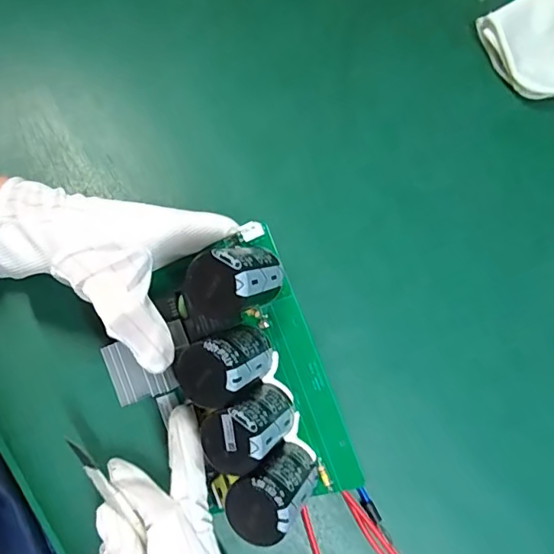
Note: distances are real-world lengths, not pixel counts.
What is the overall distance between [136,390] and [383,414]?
17.7cm

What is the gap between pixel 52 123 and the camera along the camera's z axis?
14.37 inches

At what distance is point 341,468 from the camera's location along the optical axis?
285 mm

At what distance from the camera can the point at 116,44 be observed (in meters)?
0.383

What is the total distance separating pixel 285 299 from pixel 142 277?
0.269 feet

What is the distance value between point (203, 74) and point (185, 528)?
319 mm

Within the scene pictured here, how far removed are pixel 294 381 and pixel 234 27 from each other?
278 millimetres

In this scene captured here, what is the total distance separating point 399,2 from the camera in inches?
16.31

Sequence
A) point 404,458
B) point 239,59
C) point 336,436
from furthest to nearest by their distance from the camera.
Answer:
point 239,59 > point 404,458 > point 336,436

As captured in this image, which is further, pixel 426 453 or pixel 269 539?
pixel 426 453

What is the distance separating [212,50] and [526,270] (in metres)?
0.288

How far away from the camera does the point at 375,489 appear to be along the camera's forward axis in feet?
1.133

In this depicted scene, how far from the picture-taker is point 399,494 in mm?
345

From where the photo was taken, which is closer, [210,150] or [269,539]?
[269,539]

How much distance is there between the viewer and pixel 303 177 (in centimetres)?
37.3

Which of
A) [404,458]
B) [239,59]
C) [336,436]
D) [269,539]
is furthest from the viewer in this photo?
[239,59]

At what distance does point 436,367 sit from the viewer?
1.203 ft

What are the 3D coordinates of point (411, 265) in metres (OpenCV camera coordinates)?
(0.096, -0.008, 0.374)

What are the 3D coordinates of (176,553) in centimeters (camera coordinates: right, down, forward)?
(-5.2, 14.0, 24.8)

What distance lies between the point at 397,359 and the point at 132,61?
30.5 cm

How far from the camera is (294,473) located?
0.878ft

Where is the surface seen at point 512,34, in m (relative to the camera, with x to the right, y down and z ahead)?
(0.180, -0.188, 0.405)
